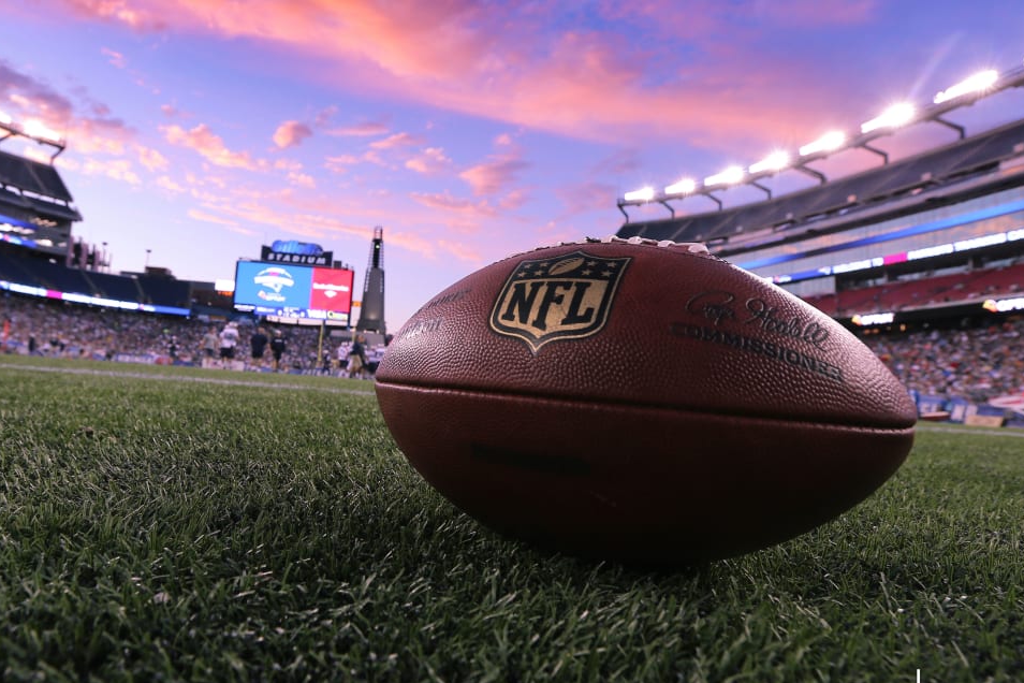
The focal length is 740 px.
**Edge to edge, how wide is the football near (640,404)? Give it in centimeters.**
About 16.3 centimeters, judging by the image.

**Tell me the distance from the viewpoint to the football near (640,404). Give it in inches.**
Maybe 14.1 inches.

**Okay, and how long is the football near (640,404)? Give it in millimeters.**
It's 275 millimeters long.

